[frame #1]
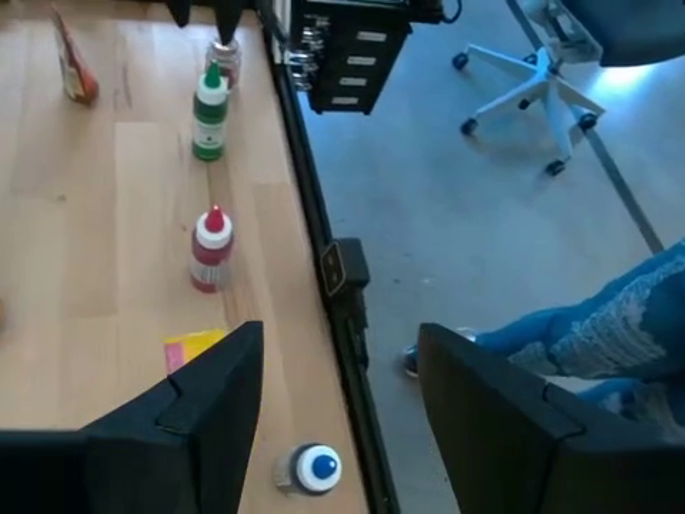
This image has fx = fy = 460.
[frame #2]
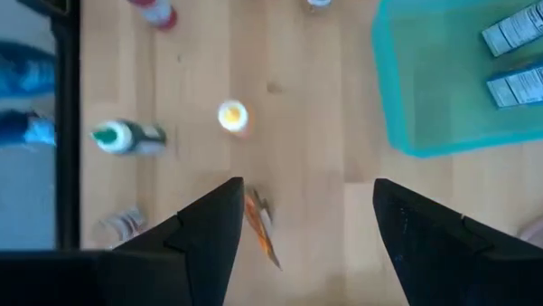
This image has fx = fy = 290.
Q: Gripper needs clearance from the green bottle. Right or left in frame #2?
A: Right.
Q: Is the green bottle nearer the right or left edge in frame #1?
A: Left.
